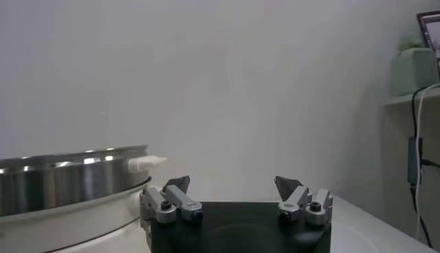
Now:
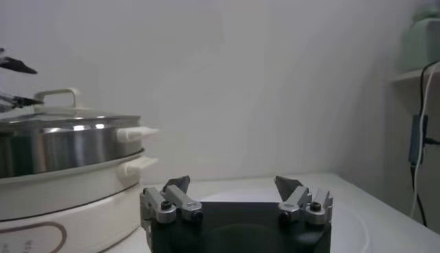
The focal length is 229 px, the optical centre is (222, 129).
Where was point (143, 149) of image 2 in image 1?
[149, 179]
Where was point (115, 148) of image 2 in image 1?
[124, 180]
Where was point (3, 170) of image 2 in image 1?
[14, 207]
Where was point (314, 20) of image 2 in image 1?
[308, 49]
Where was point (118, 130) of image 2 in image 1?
[129, 161]
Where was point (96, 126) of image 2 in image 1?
[106, 158]
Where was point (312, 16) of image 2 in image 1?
[306, 46]
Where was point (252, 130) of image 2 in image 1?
[253, 155]
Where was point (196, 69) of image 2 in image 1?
[198, 96]
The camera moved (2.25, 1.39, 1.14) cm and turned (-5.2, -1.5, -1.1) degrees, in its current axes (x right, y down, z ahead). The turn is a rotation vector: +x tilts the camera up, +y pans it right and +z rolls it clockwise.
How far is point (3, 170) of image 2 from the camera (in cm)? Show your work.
In image 1: (14, 207)
Lens distortion: small
Without the rotation = (14, 207) rotated by (5.2, 1.5, 1.1) degrees = (28, 179)
Parallax in x = 28 − 3 = 25 px
Pixels from centre = 28 − 222 = -194 px
Depth = (focal length × move right − pixels from centre × move ahead) / parallax = (229 × 2.25 − (-194) × 1.14) / 25 = (515.25 − (-221.16)) / 25 = 736.41 / 25 = 29.5 cm
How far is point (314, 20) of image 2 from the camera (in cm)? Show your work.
In image 1: (308, 49)
Lens distortion: small
Without the rotation = (308, 49) rotated by (5.2, 1.5, 1.1) degrees = (320, 26)
Parallax in x = 320 − 314 = 6 px, too small to triangulate
Depth ≈ 68.2 cm
